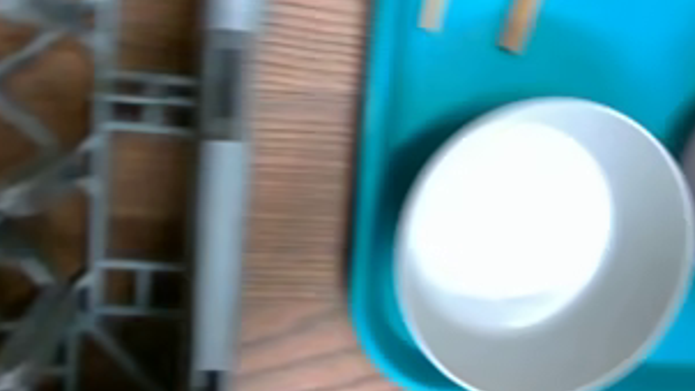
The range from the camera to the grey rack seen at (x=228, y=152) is 7.9 in.
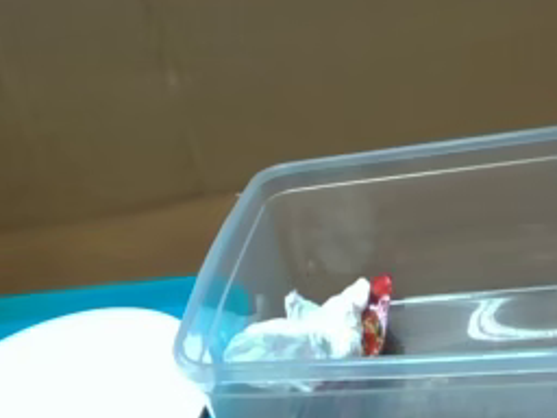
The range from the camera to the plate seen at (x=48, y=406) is 16.4 in.
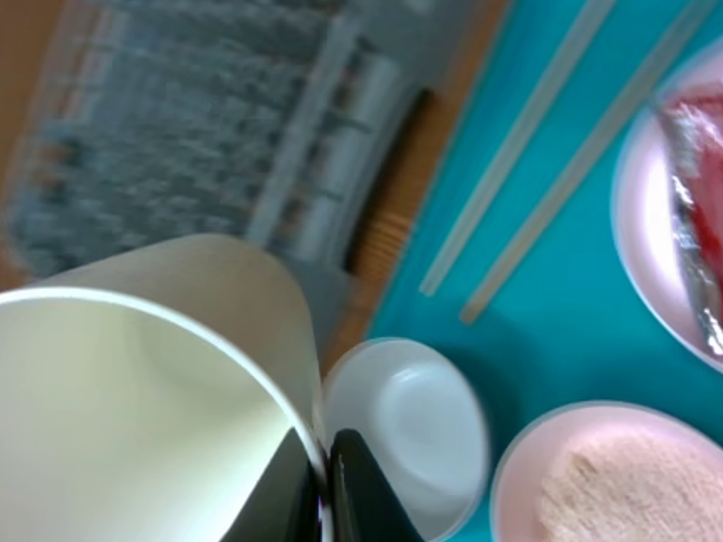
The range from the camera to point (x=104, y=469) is 5.0 in.
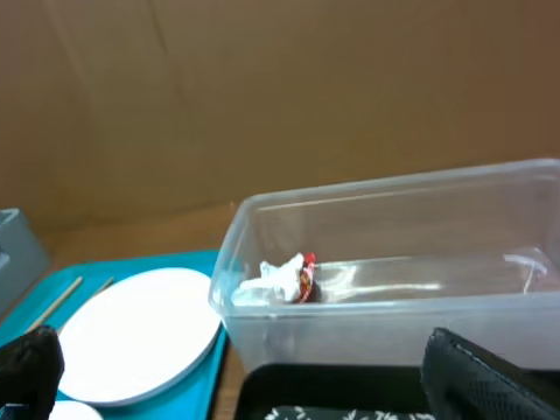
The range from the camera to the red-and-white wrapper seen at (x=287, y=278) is 15.7 in.
